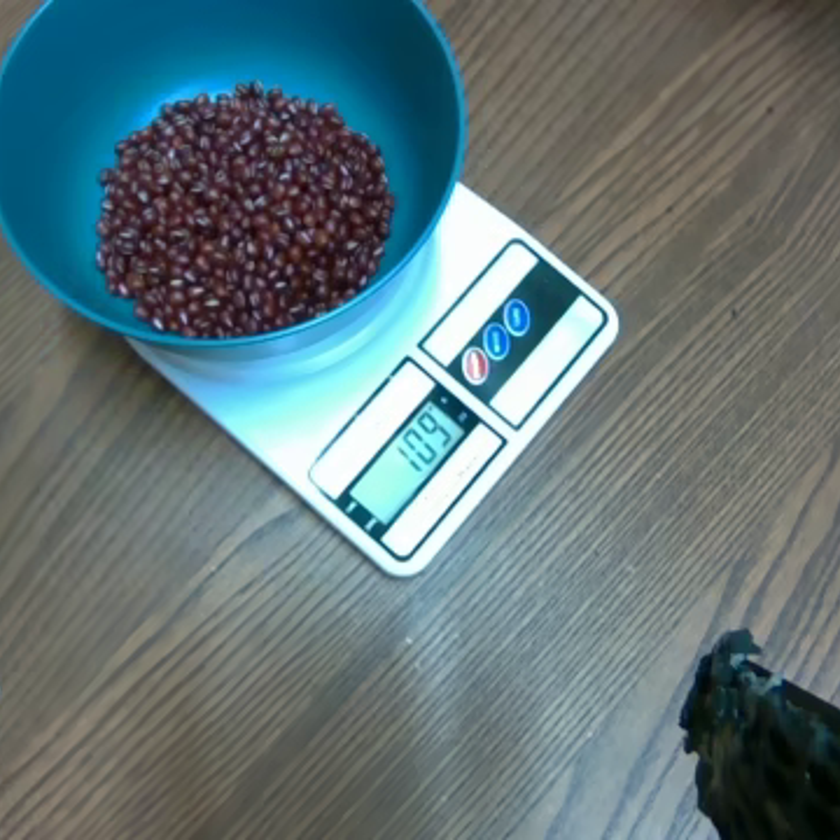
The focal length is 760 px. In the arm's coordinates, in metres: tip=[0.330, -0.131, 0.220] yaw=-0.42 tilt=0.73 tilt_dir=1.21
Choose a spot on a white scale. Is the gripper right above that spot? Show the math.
White scale: at (393, 416)
Going straight down, the gripper lands at: (360, 653)
Offset right in the picture ≈ 0.013 m
Offset up in the picture ≈ 0.096 m
Picture right, in the arm's axes = (cos(yaw), sin(yaw)) = (cos(-0.42), sin(-0.42)) = (0.913, -0.408)
Picture up, in the arm's axes = (-sin(yaw), cos(yaw)) = (0.408, 0.913)
Move = offset right × picture right + offset up × picture up = 0.013 × (0.913, -0.408) + 0.096 × (0.408, 0.913) = (0.051, 0.082) m
Goal = tip + move = (0.330, -0.131) + (0.051, 0.082) = (0.381, -0.049) m
Length of the move = √(0.051² + 0.082²) = 0.097 m
Lined up (within 0.02 m)? 0.097 ≥ 0.02, so no
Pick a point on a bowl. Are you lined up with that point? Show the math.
Bowl: at (108, 59)
Going straight down, the gripper lands at: (360, 653)
Offset right in the picture ≈ -0.102 m
Offset up in the picture ≈ 0.227 m
Picture right, in the arm's axes = (cos(yaw), sin(yaw)) = (cos(-0.42), sin(-0.42)) = (0.913, -0.408)
Picture up, in the arm's axes = (-sin(yaw), cos(yaw)) = (0.408, 0.913)
Move = offset right × picture right + offset up × picture up = -0.102 × (0.913, -0.408) + 0.227 × (0.408, 0.913) = (-0.001, 0.249) m
Goal = tip + move = (0.330, -0.131) + (-0.001, 0.249) = (0.329, 0.118) m
Length of the move = √((-0.001)² + 0.249²) = 0.249 m
Lined up (within 0.02 m)? 0.249 ≥ 0.02, so no
